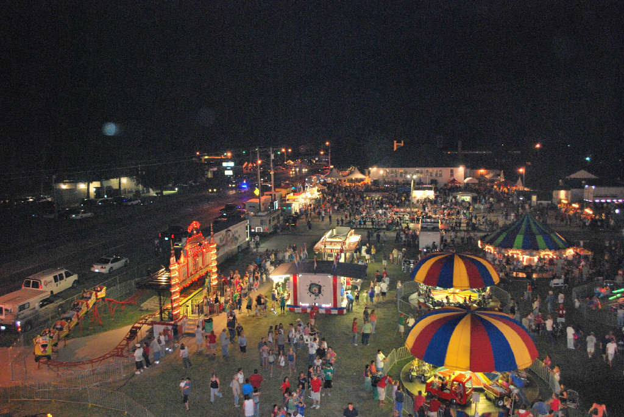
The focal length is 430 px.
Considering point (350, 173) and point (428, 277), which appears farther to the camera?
point (350, 173)

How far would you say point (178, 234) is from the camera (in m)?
29.9

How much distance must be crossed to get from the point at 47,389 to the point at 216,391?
16.2 ft

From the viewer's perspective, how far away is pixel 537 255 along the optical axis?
913 inches

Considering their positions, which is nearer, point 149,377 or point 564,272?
point 149,377

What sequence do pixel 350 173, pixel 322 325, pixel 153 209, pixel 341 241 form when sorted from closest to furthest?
pixel 322 325, pixel 341 241, pixel 153 209, pixel 350 173

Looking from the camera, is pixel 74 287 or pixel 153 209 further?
pixel 153 209

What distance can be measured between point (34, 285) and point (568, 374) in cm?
2133

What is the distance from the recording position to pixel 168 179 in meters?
73.2

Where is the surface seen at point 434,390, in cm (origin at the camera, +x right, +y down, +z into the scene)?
(327, 488, 1155)

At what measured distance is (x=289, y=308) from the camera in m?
18.8

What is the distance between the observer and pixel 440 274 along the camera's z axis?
17453 millimetres

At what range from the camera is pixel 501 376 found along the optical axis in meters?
12.3

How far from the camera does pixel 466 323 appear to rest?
11.0m

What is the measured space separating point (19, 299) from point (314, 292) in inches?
463

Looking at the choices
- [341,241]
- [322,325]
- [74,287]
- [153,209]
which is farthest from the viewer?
[153,209]

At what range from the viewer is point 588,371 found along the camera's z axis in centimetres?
1325

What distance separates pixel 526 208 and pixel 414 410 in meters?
36.2

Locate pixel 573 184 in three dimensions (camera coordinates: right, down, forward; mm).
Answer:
(27384, -2556, 45188)

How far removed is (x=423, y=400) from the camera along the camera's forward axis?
1034cm

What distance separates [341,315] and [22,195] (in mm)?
51552

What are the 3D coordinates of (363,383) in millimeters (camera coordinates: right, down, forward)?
(1537, 5220, 12859)

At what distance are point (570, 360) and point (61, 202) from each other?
177 ft
